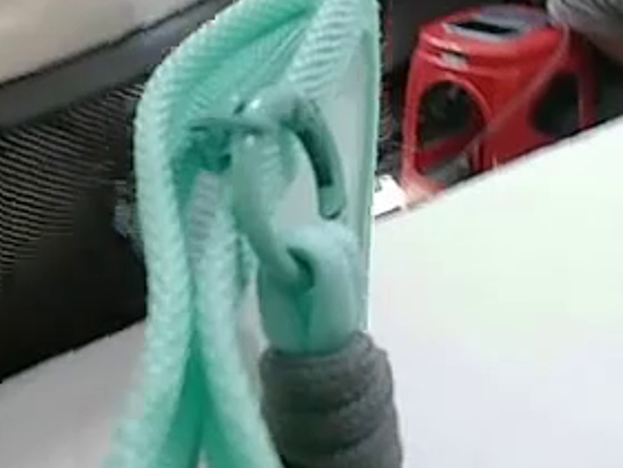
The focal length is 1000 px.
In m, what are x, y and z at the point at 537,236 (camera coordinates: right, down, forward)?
(0.144, 0.002, 0.653)

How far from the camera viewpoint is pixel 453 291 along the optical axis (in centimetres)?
60.8

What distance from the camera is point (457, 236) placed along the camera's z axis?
2.189ft

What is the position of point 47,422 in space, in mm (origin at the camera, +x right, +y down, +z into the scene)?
(-147, 105, 546)

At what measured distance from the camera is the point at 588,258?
620 millimetres

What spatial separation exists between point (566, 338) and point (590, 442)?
0.087m

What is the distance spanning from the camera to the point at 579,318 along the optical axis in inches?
22.30

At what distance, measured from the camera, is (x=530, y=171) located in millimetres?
734

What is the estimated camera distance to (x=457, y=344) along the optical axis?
0.559 metres

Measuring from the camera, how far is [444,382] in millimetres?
530

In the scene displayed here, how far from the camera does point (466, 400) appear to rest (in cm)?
51.4
